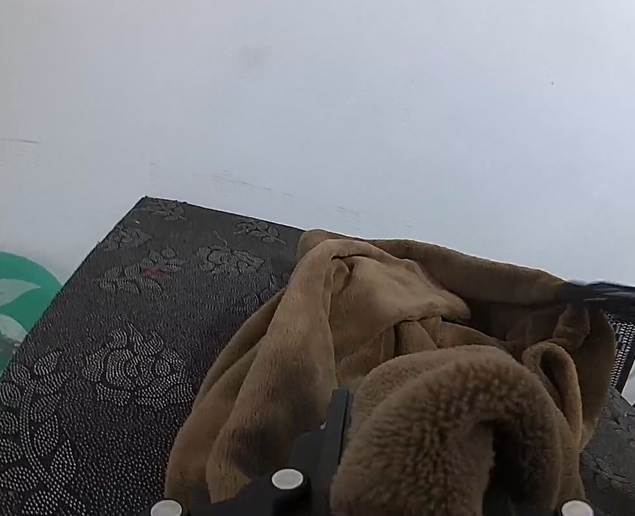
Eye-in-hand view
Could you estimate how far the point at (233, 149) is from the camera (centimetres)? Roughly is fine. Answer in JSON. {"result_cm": 73}
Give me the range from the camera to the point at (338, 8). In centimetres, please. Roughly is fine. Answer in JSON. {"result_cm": 61}
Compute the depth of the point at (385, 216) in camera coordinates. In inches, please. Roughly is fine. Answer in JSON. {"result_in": 32}
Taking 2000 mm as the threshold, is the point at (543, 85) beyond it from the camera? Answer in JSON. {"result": false}
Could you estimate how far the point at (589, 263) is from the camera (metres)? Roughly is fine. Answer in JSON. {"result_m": 0.91}
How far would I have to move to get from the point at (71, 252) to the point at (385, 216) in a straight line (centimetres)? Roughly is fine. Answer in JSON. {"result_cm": 70}
